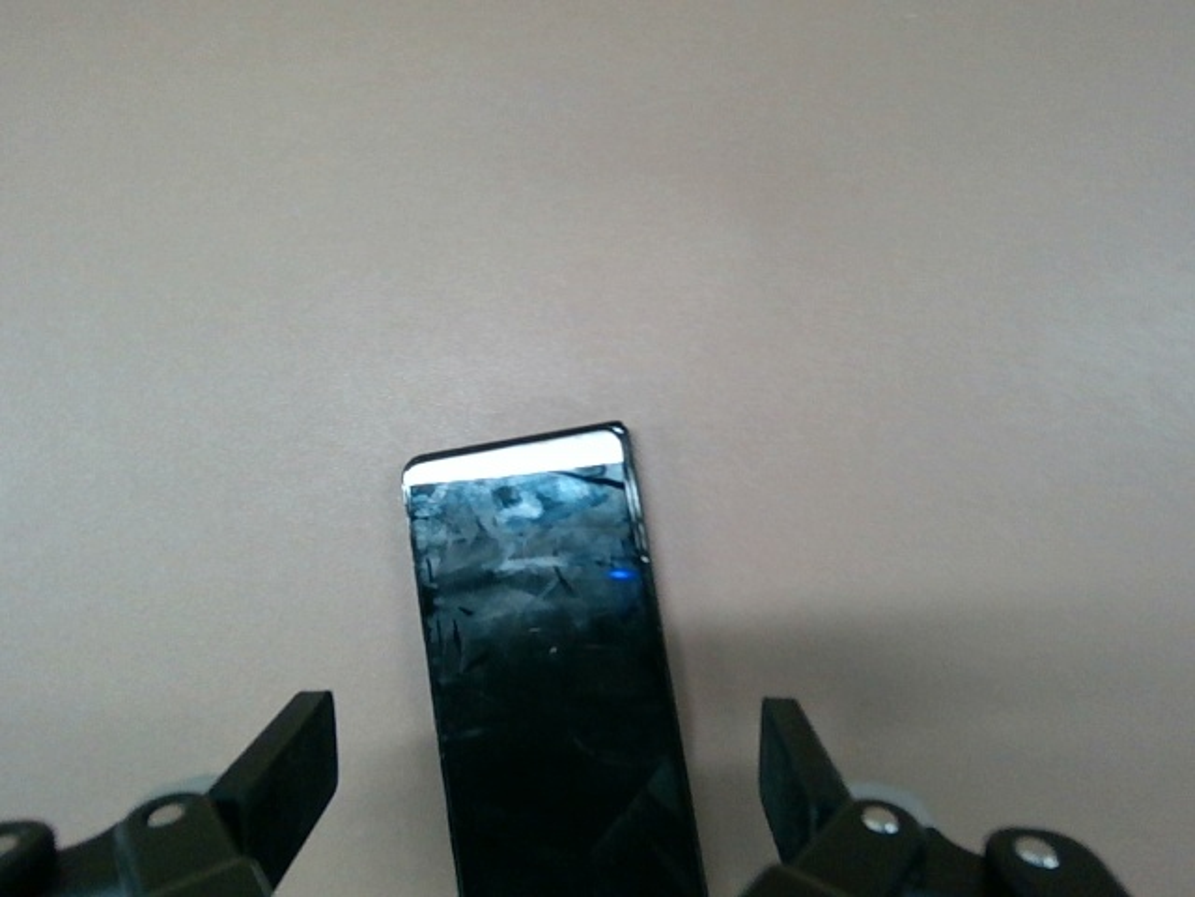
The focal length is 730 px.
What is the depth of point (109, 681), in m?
0.228
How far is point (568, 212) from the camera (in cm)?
24.2
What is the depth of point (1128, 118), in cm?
24.1
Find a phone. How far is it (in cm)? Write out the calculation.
Position in the image: (557, 729)
Edges: (432, 693), (665, 658)
Apparent size = sqrt((665 - 432)^2 + (693 - 658)^2) = 236 px
True size ≈ 6.9 cm
Depth = focal length * true size / apparent size = 730 * 6.9 / 236 = 21.3 cm
